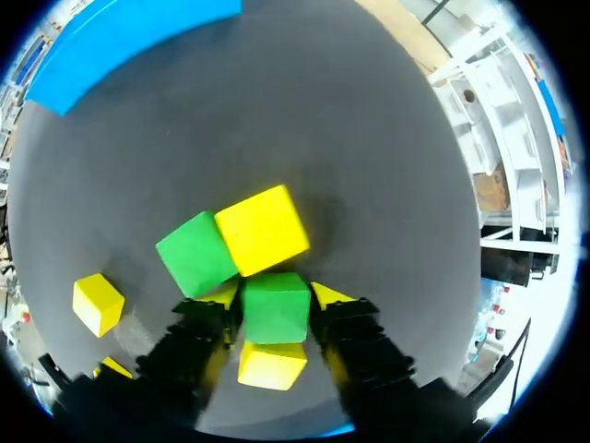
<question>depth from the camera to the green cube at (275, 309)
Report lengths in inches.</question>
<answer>3.2</answer>
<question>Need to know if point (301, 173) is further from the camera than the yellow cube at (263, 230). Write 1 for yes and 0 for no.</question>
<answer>1</answer>
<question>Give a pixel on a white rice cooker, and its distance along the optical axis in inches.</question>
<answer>No white rice cooker visible.</answer>
